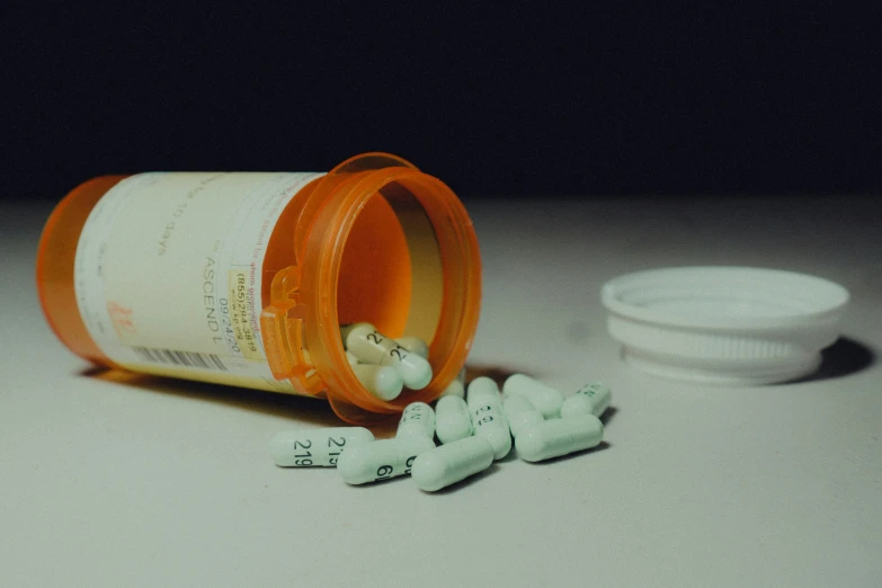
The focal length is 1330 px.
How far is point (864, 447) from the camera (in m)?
0.19
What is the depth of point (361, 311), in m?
0.22
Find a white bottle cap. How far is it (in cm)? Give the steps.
Position in the image: (723, 321)
Edges: (608, 319), (836, 326)
Apparent size = √((836 − 608)² + (326 − 319)²) = 228 px
Actual size ≈ 3.7 cm
Distance from the camera = focal length × actual size / apparent size = 1330 × 3.7 / 228 = 21.6 cm
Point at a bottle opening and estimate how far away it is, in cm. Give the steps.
Position in the image: (392, 281)
Edges: (367, 418), (410, 168)
Apparent size = √((410 − 367)² + (418 − 168)²) = 254 px
Actual size ≈ 4.1 cm
Distance from the camera = focal length × actual size / apparent size = 1330 × 4.1 / 254 = 21.5 cm
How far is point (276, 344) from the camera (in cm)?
18.6
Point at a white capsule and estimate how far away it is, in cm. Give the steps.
Position in the image: (315, 445)
Edges: (269, 453), (373, 436)
Apparent size = √((373 − 269)² + (453 − 436)²) = 105 px
Actual size ≈ 1.5 cm
Distance from the camera = focal length × actual size / apparent size = 1330 × 1.5 / 105 = 19.0 cm
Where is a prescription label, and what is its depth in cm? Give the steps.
Position in the image: (183, 274)
Edges: (153, 373), (212, 175)
Apparent size = √((212 − 153)² + (373 − 175)²) = 207 px
Actual size ≈ 3.1 cm
Distance from the camera = focal length × actual size / apparent size = 1330 × 3.1 / 207 = 19.9 cm
